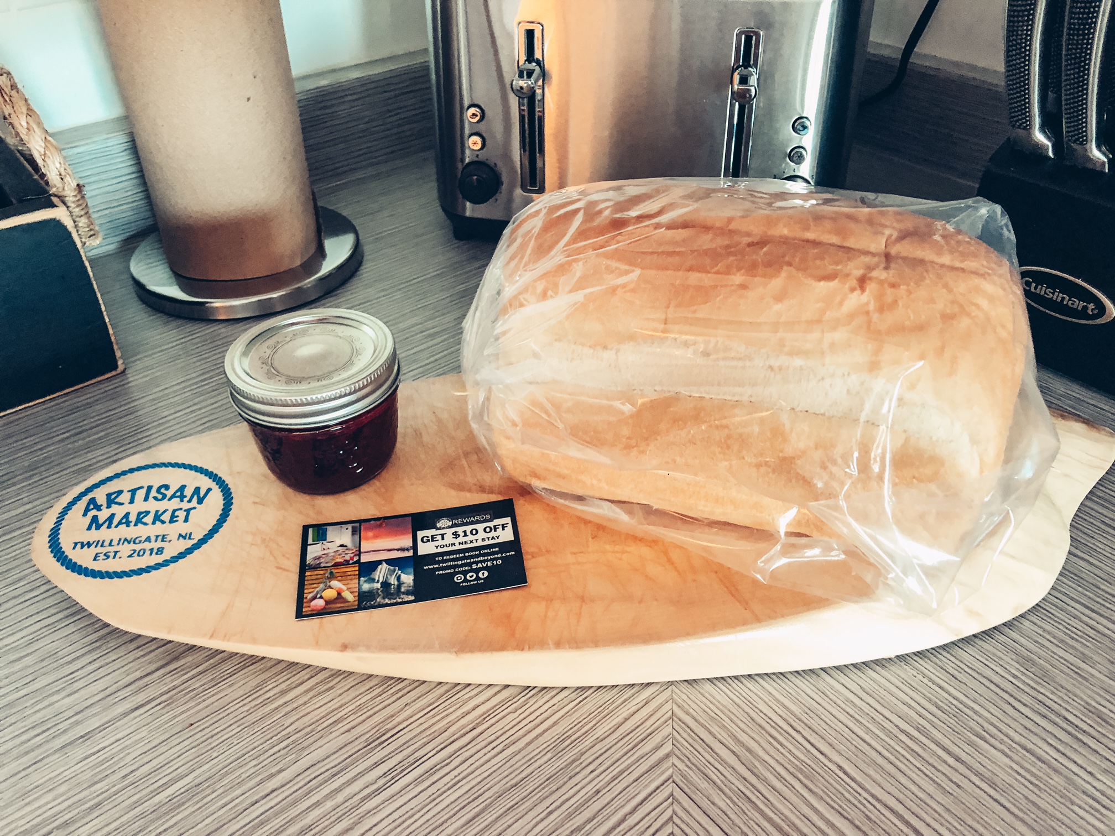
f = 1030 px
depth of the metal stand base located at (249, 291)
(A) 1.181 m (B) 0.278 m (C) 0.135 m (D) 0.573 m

D

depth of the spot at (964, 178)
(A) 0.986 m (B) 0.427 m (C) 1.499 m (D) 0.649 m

D

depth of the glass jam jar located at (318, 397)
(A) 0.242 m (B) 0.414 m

B

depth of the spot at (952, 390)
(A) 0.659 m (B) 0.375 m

B

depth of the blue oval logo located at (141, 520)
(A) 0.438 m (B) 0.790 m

A

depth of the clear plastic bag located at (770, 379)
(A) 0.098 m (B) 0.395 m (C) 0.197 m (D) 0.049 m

B

